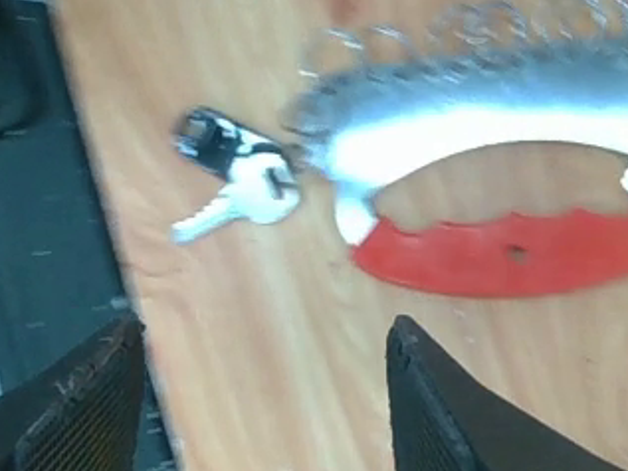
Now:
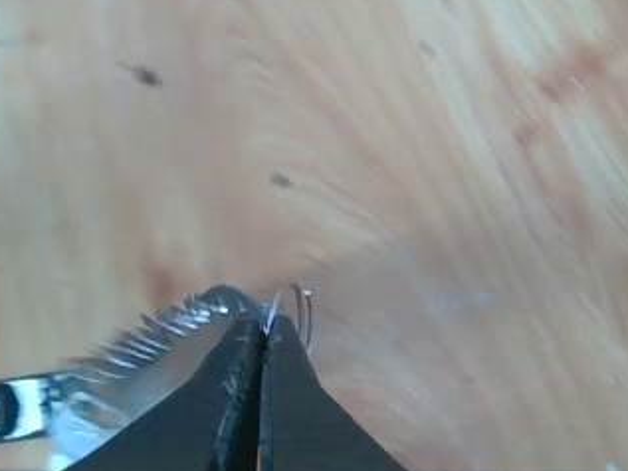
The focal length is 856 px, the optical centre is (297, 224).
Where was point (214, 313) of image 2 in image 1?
[394, 27]
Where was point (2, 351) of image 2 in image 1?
[194, 71]
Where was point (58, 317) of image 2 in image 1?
[244, 37]
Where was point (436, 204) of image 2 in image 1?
out of view
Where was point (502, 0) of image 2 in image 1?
out of view
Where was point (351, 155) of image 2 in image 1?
out of view
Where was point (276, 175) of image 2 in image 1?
out of view
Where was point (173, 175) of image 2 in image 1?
out of view
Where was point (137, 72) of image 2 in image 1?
out of view
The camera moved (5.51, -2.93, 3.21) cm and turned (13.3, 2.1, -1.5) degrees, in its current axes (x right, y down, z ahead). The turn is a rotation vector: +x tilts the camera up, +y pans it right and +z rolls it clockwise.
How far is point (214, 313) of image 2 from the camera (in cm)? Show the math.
In image 1: (394, 27)
Lens distortion: small
Without the rotation = (394, 27) rotated by (-13.3, -2.1, 1.5) degrees = (363, 232)
Disparity in x = 363 - 214 = 149 px
Pixels from centre = 363 - 297 = 66 px
Depth = (focal length * move right - pixels from centre * move ahead) / disparity = (856 * 5.51 - 66 * 3.21) / 149 = (4716.56 - 211.86) / 149 = 4504.7 / 149 = 30.2 cm
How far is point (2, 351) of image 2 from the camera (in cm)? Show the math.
In image 1: (194, 71)
Lens distortion: small
Without the rotation = (194, 71) rotated by (-13.3, -2.1, 1.5) degrees = (165, 268)
Disparity in x = 165 - 2 = 163 px
Pixels from centre = 165 - 297 = -132 px
Depth = (focal length * move right - pixels from centre * move ahead) / disparity = (856 * 5.51 - (-132) * 3.21) / 163 = (4716.56 - (-423.72)) / 163 = 5140.28 / 163 = 31.5 cm
